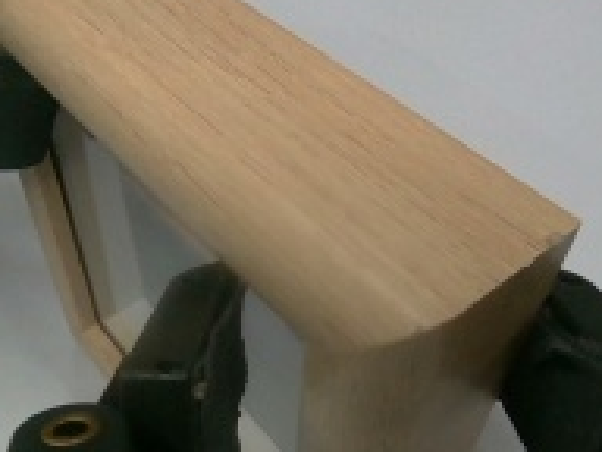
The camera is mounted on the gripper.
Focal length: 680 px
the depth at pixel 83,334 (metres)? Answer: Pixel 83,334 sits about 0.195 metres away.
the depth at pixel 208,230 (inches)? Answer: Somewhere near 3.1 inches.
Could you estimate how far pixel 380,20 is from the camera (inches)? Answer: Depth: 13.1 inches.
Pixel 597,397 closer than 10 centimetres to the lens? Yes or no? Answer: yes
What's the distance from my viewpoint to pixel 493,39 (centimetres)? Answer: It's roughly 32.0 centimetres from the lens.
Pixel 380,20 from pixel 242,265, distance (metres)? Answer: Straight line: 0.281 metres.
